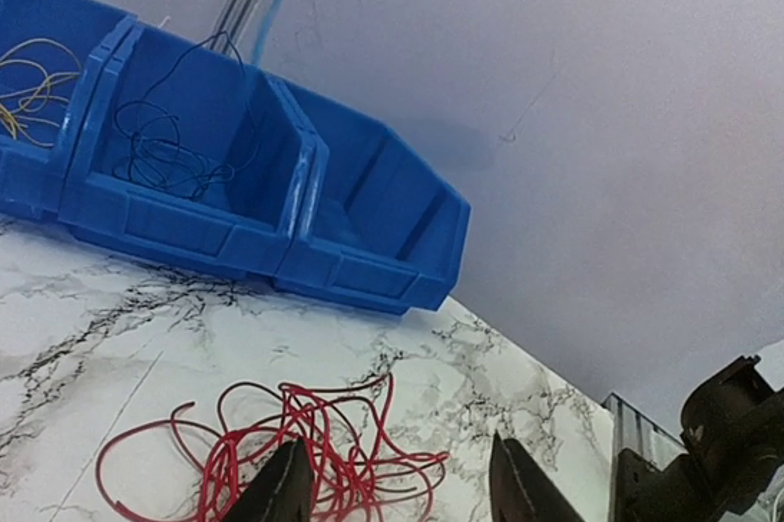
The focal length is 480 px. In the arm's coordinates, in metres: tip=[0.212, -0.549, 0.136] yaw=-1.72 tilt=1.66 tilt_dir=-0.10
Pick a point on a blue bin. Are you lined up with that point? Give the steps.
Blue bin: pixel (381, 227)
Where the gripper would land if lowered vertically: below the image
Offset right in the image: about 0.031 m
Offset up in the image: about 0.390 m
Image right, in the arm's axes = (cos(yaw), sin(yaw)) = (cos(-1.72), sin(-1.72)) = (-0.149, -0.989)
Image up, in the arm's axes = (-sin(yaw), cos(yaw)) = (0.989, -0.149)
Move = offset right * image right + offset up * image up = 0.031 * (-0.149, -0.989) + 0.390 * (0.989, -0.149) = (0.381, -0.089) m
Goal = tip + move = (0.212, -0.549) + (0.381, -0.089) = (0.593, -0.638) m
Distance to move = sqrt(0.381^2 + (-0.089)^2) = 0.391 m
Lined up (within 0.02 m)? 0.391 >= 0.02, so no
